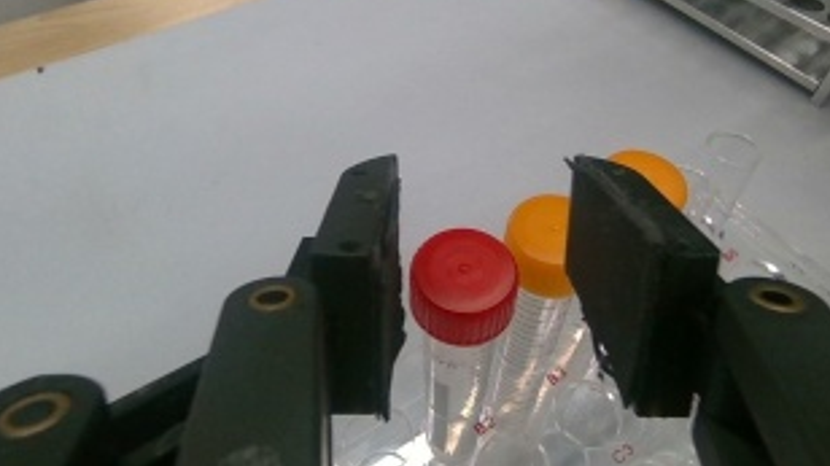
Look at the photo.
(1) Does a rightward nudge carry the metal rack at 820,4 toward the centre or away from the centre of the image?
Solution: Away from the centre.
(2) Would cropping away the left half of this picture keep the part of the metal rack at 820,4 in view?
Solution: Yes.
